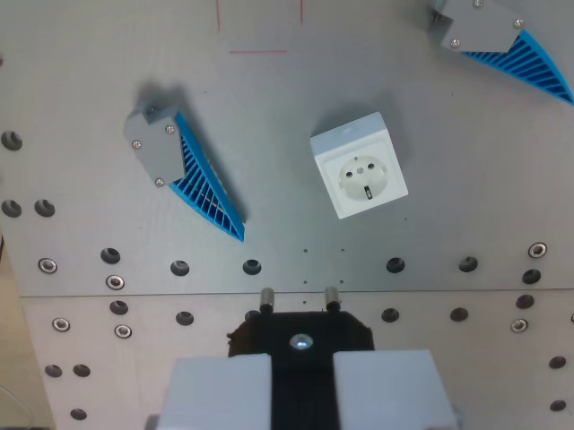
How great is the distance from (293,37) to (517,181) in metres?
0.237

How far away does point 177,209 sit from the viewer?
1.626ft

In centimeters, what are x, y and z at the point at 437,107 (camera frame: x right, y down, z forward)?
(12.4, -9.5, 45.7)

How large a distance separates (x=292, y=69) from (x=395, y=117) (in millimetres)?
97

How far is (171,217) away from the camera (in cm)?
49.9

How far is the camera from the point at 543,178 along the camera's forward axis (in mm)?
490

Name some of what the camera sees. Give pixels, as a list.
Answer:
- black plug [300, 336]

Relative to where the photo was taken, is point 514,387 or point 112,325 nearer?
point 112,325

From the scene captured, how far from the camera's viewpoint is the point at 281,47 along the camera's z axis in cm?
43.1

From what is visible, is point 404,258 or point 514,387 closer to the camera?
point 404,258

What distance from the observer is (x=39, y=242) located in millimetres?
512

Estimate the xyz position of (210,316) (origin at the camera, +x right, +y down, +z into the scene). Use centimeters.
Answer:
(-8.1, 9.9, 55.3)

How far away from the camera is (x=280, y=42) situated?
42.9 centimetres

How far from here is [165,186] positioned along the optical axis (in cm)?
48.6

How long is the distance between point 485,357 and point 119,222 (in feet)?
1.325

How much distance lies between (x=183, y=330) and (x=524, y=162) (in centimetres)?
36.5

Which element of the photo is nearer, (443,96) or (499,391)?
(443,96)

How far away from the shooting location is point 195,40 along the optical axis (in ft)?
1.403
